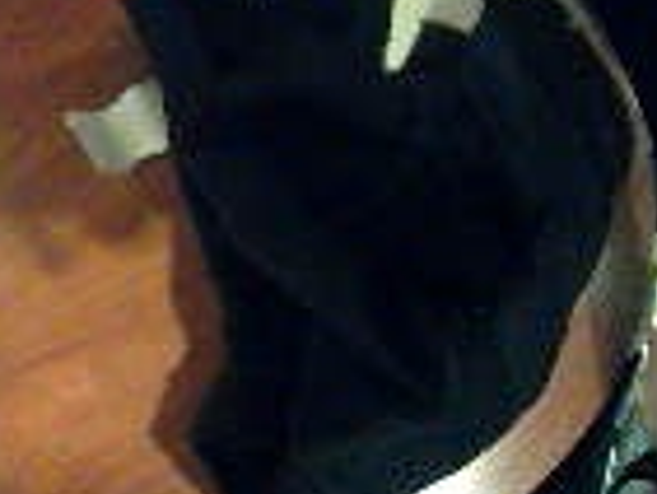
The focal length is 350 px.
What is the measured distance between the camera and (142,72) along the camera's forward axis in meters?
0.156

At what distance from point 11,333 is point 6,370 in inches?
0.88

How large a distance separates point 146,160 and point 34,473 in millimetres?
182

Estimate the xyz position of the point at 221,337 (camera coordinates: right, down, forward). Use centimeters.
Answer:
(-4.5, 4.0, 15.5)

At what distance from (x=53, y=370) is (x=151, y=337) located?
0.055m

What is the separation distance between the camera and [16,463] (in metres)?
0.113

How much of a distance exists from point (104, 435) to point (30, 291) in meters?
0.087

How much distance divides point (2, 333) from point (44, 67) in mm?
151

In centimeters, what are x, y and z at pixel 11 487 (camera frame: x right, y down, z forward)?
(-15.5, 13.9, 10.9)

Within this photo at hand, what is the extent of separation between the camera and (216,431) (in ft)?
0.462

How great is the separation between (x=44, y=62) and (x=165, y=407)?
195 mm

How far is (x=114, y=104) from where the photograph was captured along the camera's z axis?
148mm

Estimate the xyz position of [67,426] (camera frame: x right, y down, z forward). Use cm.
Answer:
(-11.8, 9.1, 12.6)

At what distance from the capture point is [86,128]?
13.4 centimetres

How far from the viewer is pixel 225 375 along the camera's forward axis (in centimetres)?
14.9

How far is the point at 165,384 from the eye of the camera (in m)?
0.146

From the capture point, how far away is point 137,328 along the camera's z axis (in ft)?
0.470

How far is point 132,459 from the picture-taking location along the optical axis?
5.40 inches
